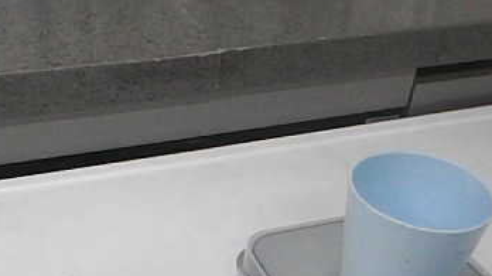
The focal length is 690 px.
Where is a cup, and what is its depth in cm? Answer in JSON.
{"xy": [420, 210], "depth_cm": 41.9}
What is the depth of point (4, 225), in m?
0.532
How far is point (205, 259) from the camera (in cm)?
50.8
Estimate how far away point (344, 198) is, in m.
0.576
